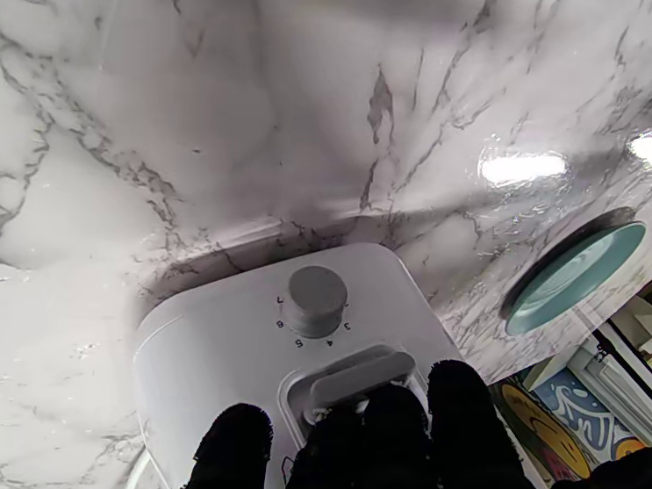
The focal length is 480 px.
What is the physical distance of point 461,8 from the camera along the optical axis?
18.1 centimetres

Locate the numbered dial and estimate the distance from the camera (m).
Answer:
(316, 300), 0.193 m

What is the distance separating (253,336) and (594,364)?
135.5cm

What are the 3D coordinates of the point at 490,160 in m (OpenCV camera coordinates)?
(0.097, -0.049, 0.272)

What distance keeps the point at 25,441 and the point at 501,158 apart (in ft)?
0.986

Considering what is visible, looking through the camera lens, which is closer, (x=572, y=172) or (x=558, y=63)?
(x=558, y=63)

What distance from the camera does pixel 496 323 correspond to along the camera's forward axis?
0.534 metres

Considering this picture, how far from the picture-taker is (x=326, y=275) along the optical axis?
203 mm

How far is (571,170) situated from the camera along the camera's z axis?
0.330 meters

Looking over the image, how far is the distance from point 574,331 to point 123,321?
825mm

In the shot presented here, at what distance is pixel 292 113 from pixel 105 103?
0.204ft

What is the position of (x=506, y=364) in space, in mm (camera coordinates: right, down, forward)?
(295, 196, 743)

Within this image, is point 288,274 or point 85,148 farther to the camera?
point 288,274

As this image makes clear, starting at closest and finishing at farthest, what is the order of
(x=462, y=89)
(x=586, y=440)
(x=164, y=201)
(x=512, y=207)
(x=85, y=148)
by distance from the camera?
(x=85, y=148) < (x=164, y=201) < (x=462, y=89) < (x=512, y=207) < (x=586, y=440)

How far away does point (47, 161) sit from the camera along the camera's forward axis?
16.0cm

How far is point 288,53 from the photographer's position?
0.545 ft

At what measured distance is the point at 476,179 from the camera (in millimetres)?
279

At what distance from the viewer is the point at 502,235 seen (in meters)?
0.359

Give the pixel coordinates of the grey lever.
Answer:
[358, 377]
